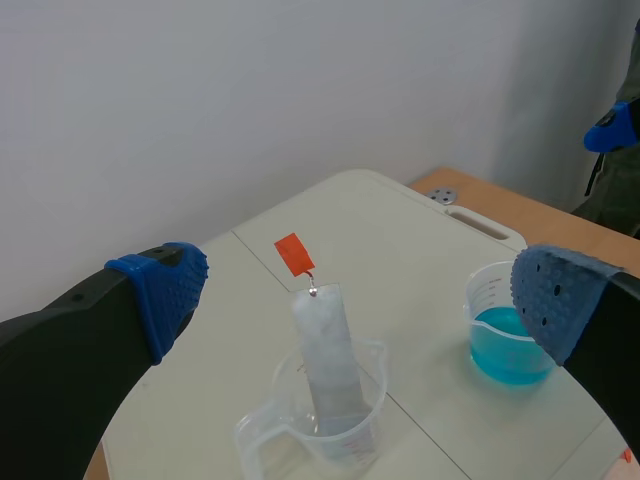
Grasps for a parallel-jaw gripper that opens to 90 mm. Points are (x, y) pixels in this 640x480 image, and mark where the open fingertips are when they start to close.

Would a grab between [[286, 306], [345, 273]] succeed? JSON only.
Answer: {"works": false, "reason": "misses"}

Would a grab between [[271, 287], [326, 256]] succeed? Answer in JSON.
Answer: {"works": true}

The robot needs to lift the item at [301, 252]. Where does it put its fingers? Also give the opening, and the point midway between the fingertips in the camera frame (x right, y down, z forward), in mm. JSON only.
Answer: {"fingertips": [[273, 279], [326, 262]], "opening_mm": 45, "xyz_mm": [-18, 18, 319]}

